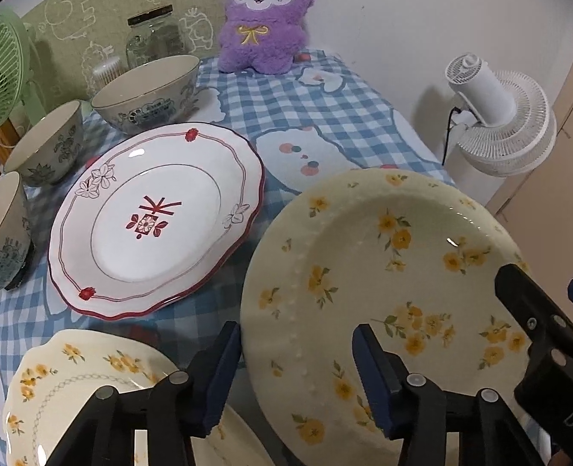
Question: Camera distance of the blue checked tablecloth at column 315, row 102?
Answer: That's 11.5 in.

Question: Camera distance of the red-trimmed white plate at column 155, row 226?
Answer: That's 7.1 in.

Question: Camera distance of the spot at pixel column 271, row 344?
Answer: That's 4.3 in.

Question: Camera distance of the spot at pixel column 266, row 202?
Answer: That's 7.9 in.

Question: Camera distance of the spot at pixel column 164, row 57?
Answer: That's 12.1 in.

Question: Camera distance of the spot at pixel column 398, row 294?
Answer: That's 6.0 in.

